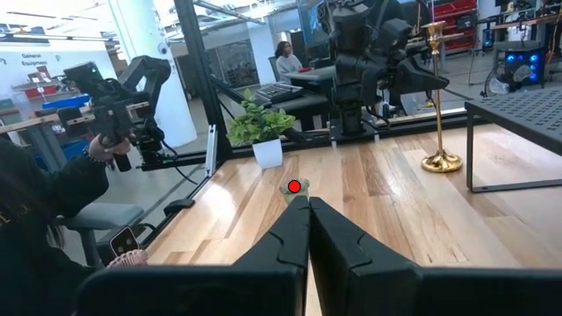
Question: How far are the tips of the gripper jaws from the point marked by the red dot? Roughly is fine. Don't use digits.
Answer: Twenty-five centimetres

